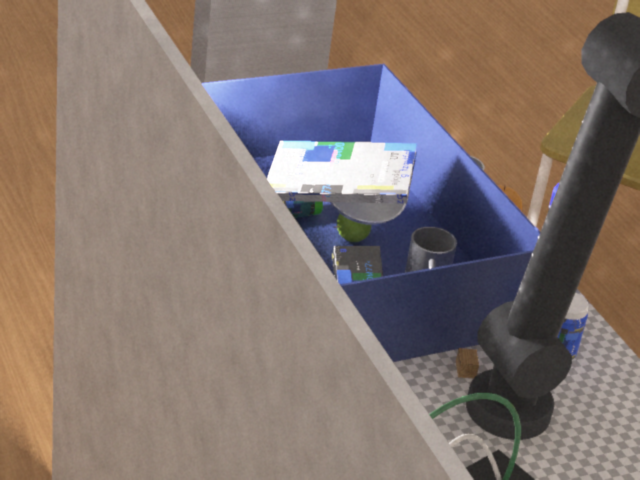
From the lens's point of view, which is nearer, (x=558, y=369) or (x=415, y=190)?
(x=558, y=369)

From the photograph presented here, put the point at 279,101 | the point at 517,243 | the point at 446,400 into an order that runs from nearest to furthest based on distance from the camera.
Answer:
the point at 446,400
the point at 517,243
the point at 279,101

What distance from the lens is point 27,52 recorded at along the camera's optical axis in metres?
4.547

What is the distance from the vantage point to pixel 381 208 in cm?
239.9

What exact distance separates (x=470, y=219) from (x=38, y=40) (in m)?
2.594

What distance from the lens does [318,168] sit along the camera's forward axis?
2.340 metres

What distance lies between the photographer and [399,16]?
5.087 metres

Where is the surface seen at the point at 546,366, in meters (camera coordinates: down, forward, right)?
(0.179, 1.996, 0.320)

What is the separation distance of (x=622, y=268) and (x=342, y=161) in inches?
70.57

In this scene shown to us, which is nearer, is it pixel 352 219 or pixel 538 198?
pixel 352 219

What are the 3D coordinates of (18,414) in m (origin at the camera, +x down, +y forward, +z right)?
(0.392, 3.180, -0.678)

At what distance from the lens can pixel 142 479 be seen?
7.534 ft

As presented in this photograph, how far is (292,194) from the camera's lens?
2288mm

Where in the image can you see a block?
[467, 363]

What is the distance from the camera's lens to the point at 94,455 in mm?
2595

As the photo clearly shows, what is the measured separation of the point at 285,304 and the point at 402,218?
927 mm

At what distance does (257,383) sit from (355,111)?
1019mm

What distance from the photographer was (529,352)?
197.0 cm
